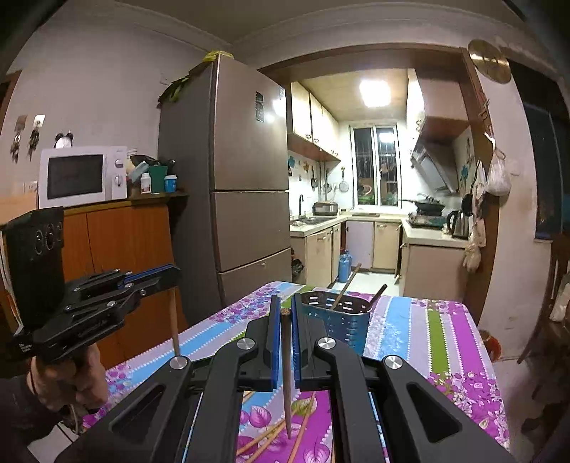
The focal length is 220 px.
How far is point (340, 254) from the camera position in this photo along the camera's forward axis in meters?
2.871

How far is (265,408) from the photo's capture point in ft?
0.961

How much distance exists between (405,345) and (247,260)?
2.566 feet

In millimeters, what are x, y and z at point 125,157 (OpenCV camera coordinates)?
(-683, -367, 714)

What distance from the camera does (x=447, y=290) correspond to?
1244mm

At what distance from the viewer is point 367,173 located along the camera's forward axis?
3.194 m

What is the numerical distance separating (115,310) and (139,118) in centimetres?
139.5

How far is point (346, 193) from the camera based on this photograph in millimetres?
3292

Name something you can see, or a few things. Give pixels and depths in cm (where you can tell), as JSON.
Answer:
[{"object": "fridge", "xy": [245, 177], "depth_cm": 97.5}, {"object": "table", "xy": [445, 341], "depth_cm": 39.1}, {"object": "blue perforated utensil holder", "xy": [338, 322], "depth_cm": 36.7}, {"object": "microwave", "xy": [82, 175]}]

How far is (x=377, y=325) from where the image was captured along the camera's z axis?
1.702 feet

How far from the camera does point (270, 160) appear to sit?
1.111 metres

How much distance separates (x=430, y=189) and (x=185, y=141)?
3057mm

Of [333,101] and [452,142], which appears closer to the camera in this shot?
[452,142]

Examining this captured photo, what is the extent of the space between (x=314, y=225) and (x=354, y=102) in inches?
69.70

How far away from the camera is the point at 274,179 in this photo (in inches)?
45.67

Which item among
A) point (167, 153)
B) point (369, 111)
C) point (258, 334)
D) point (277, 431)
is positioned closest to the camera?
point (258, 334)

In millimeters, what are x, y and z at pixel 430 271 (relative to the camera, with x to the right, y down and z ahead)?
(1034, 205, 1290)

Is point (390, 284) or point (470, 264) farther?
point (390, 284)
